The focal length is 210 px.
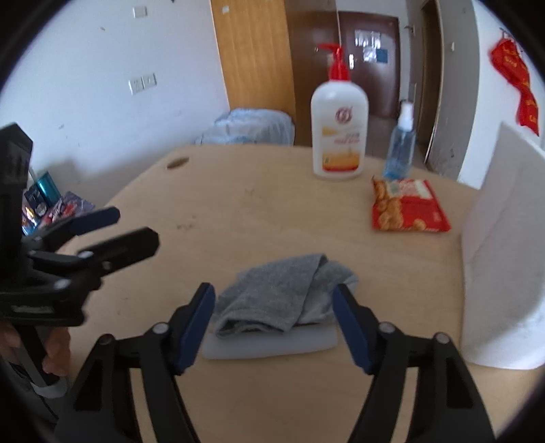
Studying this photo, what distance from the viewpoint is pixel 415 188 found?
22.5cm

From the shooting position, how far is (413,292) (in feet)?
0.52

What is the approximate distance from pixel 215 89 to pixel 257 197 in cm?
150.6

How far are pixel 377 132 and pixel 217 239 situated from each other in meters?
2.97

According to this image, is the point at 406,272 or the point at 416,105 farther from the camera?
the point at 416,105

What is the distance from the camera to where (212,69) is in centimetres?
117.4

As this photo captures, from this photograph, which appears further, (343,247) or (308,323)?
(343,247)

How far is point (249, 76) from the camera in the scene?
124.6 centimetres

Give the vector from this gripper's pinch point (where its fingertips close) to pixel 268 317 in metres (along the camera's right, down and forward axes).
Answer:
(-0.004, 0.027, 0.018)

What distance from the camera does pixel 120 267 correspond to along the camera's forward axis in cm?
8.9

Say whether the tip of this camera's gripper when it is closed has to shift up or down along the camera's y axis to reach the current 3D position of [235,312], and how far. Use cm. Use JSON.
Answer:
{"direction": "down", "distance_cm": 2.5}

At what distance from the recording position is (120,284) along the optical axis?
8.05 inches

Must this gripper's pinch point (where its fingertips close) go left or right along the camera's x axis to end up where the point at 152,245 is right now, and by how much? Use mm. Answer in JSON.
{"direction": "left", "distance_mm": 72}

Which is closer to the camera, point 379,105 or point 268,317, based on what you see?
point 268,317

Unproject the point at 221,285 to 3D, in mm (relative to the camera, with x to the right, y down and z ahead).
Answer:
(-50, 52, 196)

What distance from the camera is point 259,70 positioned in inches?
46.73

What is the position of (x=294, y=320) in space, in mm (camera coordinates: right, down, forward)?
(16, 67, 146)

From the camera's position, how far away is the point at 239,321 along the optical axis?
14.9cm

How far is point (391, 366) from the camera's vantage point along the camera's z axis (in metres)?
0.05

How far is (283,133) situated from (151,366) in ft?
4.83

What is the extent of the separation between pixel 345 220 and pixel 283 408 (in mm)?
205

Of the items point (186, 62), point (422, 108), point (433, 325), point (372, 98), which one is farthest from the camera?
point (372, 98)

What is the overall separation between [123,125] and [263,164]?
38.97 inches

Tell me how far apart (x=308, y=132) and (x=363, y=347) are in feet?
6.33

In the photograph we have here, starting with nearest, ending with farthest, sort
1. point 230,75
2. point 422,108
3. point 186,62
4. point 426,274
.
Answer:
1. point 426,274
2. point 186,62
3. point 230,75
4. point 422,108

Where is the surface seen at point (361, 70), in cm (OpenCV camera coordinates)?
(148.6, -272.8, 249.0)

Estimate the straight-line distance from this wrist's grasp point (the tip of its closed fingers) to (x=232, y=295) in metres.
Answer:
0.06
